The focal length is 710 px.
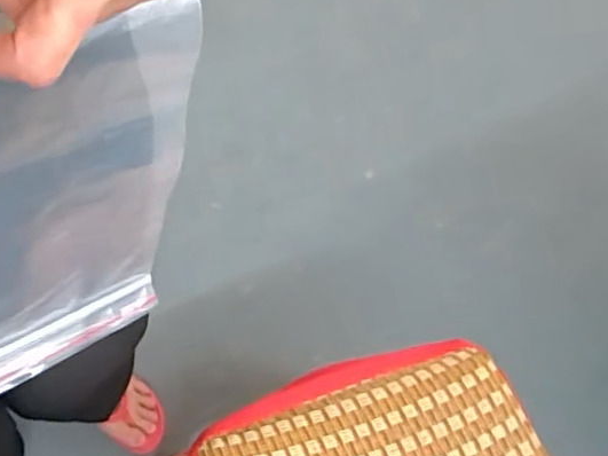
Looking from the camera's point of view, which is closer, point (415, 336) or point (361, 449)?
point (361, 449)

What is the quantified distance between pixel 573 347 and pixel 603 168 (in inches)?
18.98

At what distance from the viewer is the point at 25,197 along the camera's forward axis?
32.1cm

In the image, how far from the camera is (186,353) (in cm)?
112.9

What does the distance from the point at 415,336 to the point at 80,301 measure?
2.817 ft

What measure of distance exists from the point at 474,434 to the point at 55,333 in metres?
0.371

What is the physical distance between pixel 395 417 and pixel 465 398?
6.5 cm

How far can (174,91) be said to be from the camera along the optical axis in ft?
1.114

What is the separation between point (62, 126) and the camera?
30.2cm

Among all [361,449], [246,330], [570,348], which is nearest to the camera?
[361,449]

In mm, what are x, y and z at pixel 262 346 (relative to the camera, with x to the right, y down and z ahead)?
(-69, 192, 1146)

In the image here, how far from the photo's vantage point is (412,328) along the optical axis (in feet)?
4.076

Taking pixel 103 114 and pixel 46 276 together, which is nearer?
pixel 103 114

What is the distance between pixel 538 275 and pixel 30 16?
128.3 cm

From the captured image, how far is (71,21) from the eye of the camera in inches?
7.92

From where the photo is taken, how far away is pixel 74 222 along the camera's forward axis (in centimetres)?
35.8

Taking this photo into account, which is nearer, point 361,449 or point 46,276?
point 46,276

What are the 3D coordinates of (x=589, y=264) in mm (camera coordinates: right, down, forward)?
(513, 67, 1380)

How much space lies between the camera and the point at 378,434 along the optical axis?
614 mm

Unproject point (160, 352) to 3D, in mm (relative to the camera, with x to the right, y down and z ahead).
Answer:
(-232, 201, 1122)

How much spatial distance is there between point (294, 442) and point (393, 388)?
0.333 feet

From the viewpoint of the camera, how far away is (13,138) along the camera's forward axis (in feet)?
0.952

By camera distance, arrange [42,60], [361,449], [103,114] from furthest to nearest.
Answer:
1. [361,449]
2. [103,114]
3. [42,60]
